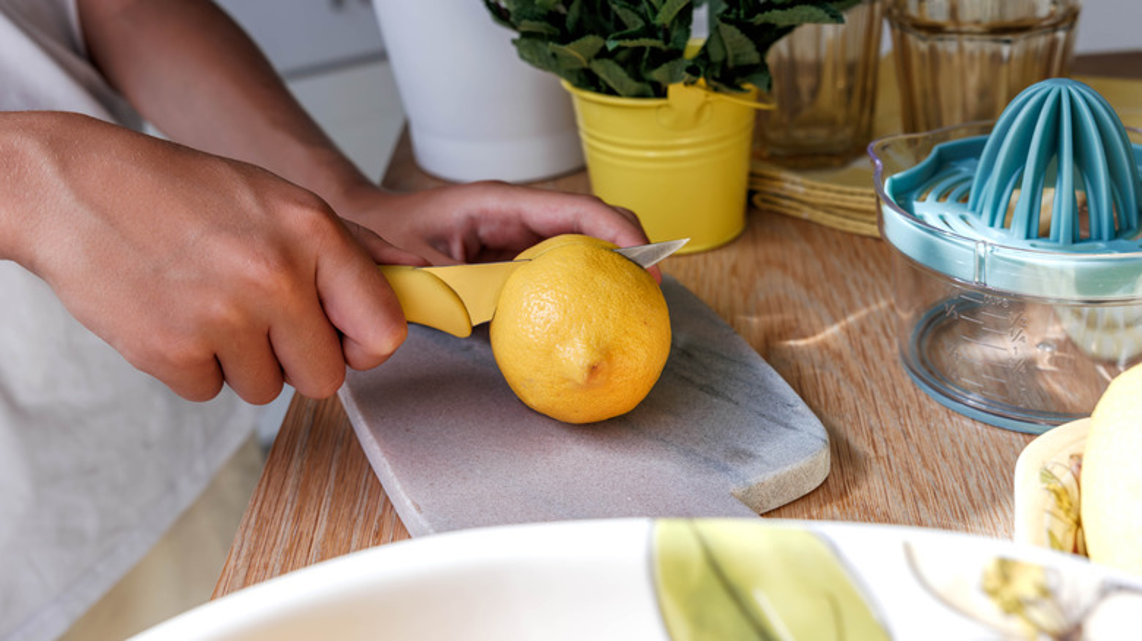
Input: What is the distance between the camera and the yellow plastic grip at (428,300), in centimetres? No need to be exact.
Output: ~52 centimetres
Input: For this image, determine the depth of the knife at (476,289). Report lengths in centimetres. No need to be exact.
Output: ~53 centimetres
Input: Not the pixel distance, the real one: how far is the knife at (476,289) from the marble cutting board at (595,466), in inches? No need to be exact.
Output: ~3 inches
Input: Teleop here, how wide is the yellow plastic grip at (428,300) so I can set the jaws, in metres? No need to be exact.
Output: ~0.02 metres
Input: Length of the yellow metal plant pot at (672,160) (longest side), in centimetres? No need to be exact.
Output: ~11 centimetres
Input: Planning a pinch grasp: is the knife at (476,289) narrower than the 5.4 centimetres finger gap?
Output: yes
